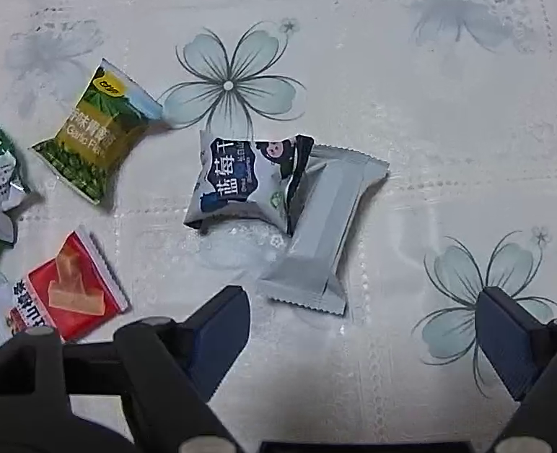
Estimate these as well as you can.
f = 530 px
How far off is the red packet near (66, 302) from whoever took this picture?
about 0.263 metres
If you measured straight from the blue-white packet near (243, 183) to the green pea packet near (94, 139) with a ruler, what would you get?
about 0.083 metres
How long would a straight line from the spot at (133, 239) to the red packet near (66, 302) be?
about 0.050 metres
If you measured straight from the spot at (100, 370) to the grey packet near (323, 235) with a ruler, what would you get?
about 0.167 metres
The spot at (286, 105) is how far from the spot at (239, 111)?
about 0.026 metres
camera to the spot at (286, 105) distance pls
about 0.286 metres
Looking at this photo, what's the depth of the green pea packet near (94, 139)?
about 0.263 metres
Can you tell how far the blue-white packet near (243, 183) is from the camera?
about 0.252 metres
